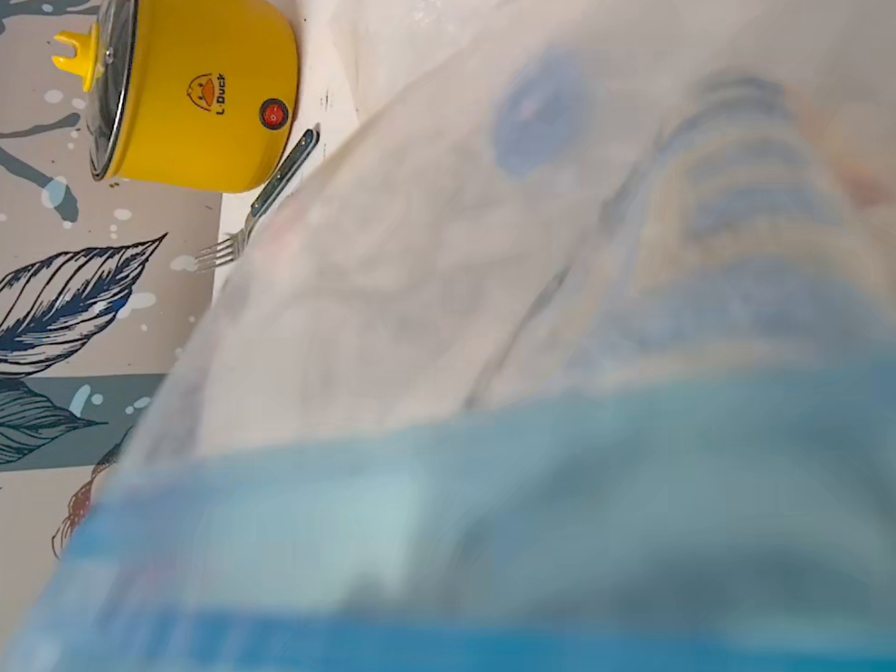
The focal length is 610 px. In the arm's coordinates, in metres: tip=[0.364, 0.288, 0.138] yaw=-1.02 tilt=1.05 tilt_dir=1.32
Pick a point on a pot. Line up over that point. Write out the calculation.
Pot: at (183, 62)
Spot straight below the gripper: (830, 523)
Offset right in the image ≈ -0.364 m
Offset up in the image ≈ 0.250 m
Image right, in the arm's axes = (cos(yaw), sin(yaw)) = (cos(-1.02), sin(-1.02)) = (0.523, -0.852)
Image up, in the arm's axes = (-sin(yaw), cos(yaw)) = (0.852, 0.523)
Move = offset right × image right + offset up × image up = -0.364 × (0.523, -0.852) + 0.250 × (0.852, 0.523) = (0.023, 0.441) m
Goal = tip + move = (0.364, 0.288) + (0.023, 0.441) = (0.387, 0.729) m
Length of the move = √(0.023² + 0.441²) = 0.442 m
Lined up already (within 0.02 m)? 0.442 ≥ 0.02, so no
